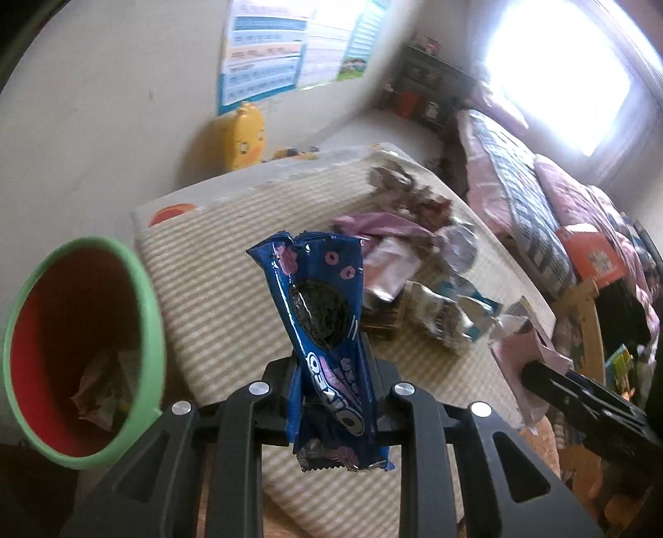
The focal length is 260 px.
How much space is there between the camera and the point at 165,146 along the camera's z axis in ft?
1.378

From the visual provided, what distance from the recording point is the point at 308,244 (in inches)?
4.85

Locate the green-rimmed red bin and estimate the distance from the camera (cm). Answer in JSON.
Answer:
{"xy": [145, 290], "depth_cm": 17.9}

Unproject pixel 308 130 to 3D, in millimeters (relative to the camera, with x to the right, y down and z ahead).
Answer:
(-111, -710, 1062)

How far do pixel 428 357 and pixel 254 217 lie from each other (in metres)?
0.259

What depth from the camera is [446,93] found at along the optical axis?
1705 millimetres

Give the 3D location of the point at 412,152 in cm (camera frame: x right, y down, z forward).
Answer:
(55.6, -87.7, 153.9)

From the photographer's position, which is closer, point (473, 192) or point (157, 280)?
point (157, 280)

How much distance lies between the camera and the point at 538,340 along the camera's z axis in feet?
0.376

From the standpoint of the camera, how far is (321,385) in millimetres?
92

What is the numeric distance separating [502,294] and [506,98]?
2.469m

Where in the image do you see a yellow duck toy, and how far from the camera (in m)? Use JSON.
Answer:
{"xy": [247, 137], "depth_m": 0.575}

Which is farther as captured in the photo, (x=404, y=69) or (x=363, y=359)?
(x=404, y=69)

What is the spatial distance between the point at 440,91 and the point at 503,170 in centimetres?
183.7

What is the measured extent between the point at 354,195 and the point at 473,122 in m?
1.412

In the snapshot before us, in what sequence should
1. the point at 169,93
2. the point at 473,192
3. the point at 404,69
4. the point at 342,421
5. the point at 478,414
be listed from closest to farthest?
1. the point at 478,414
2. the point at 342,421
3. the point at 169,93
4. the point at 473,192
5. the point at 404,69

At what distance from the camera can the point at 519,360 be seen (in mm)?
120

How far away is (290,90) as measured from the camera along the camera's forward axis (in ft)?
2.369

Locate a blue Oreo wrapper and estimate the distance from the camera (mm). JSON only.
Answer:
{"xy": [319, 298], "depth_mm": 114}

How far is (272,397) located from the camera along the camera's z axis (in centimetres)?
7.5
